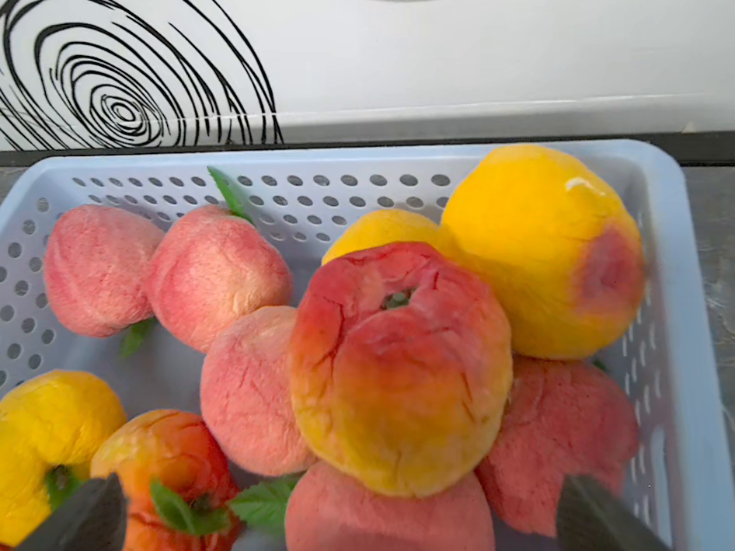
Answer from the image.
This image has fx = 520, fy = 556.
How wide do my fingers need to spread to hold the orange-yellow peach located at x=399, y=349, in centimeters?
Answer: 6.3 centimeters.
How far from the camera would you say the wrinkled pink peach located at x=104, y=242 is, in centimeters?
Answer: 28.3 centimeters.
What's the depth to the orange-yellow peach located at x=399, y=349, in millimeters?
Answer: 138 millimeters.
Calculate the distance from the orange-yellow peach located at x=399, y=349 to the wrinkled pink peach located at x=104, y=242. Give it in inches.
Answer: 8.1 inches.
